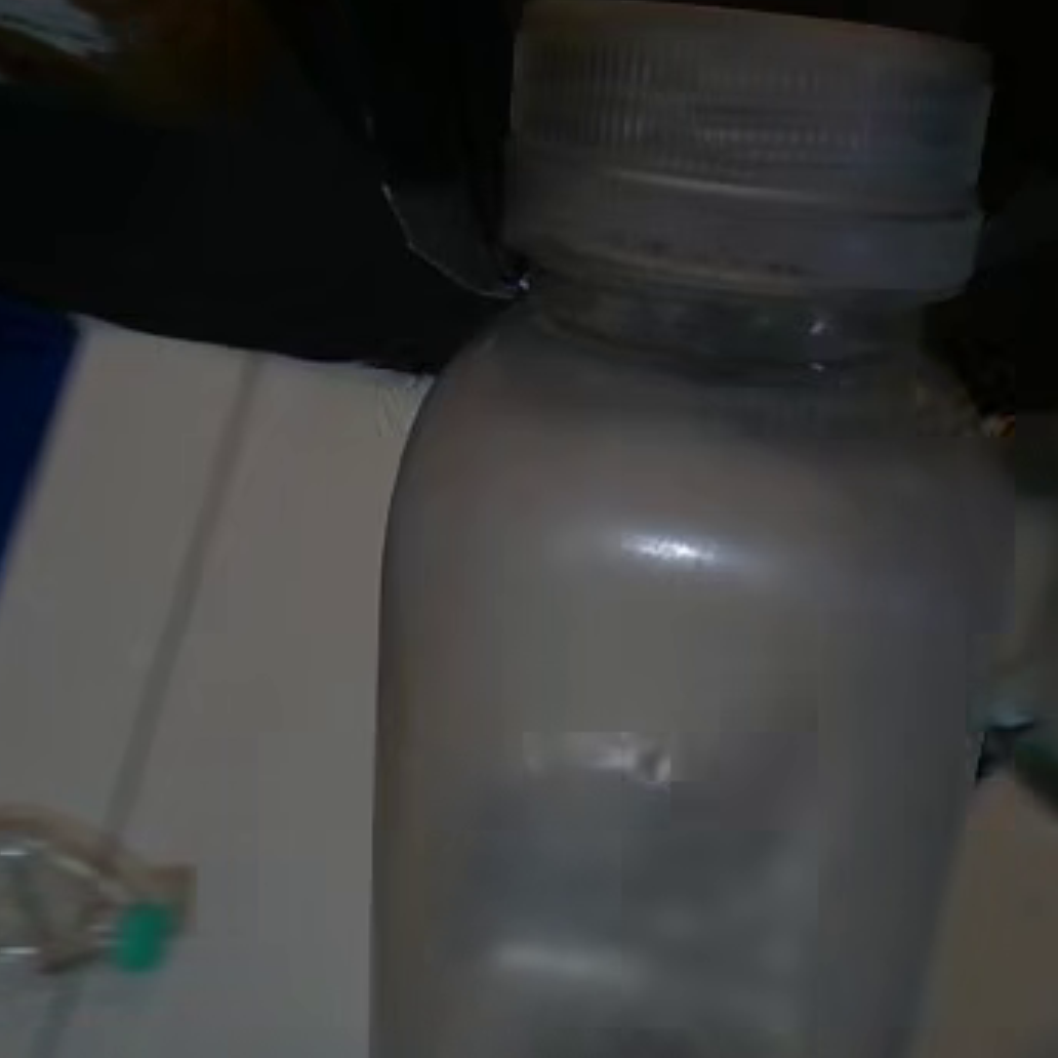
Query: I'm curious how wide the white cap @ (727, 149) is. (in mm) Just the number.
Result: 18
Query: What is the true length of the white cap @ (727, 149), not its size in pixels (mm)? Just the number.
Result: 32
Query: What distance is the white cap @ (727, 149) from the camera at (mm)? Just the number.
Result: 80
